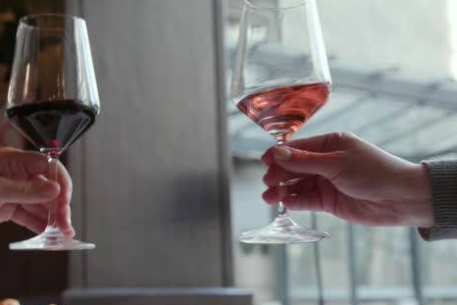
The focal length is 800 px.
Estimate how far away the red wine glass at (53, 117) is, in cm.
102.2
